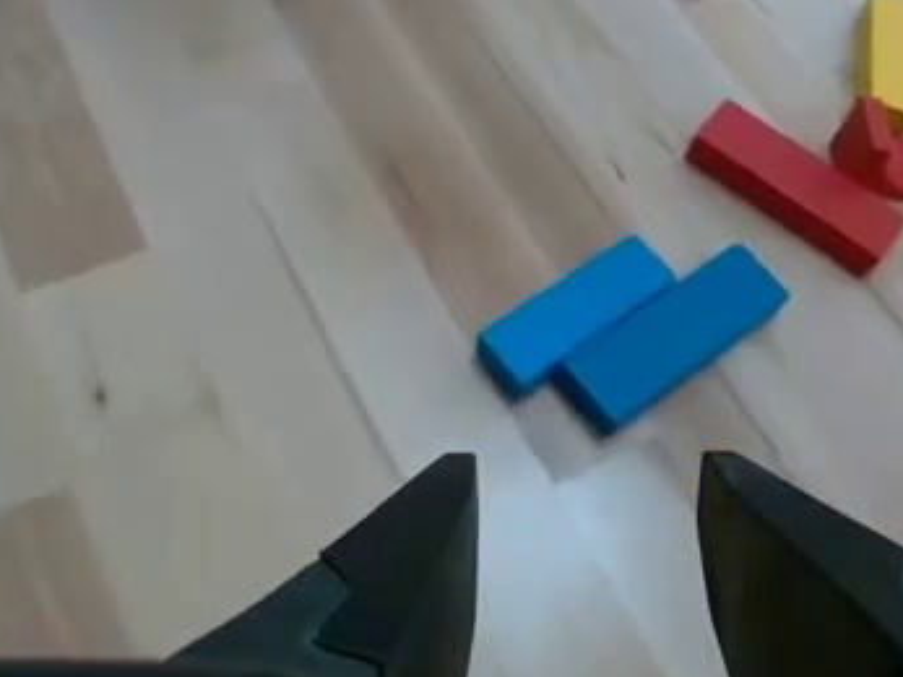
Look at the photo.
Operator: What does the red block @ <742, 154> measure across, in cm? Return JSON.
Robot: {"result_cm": 3.1}
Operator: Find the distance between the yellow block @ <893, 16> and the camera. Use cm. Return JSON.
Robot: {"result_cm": 39.6}
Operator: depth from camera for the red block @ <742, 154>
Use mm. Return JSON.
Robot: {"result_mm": 345}
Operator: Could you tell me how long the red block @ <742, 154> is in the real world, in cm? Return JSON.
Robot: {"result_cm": 8.8}
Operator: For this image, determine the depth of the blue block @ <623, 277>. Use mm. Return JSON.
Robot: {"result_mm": 310}
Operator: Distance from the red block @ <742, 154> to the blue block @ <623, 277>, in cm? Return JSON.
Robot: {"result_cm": 8.3}
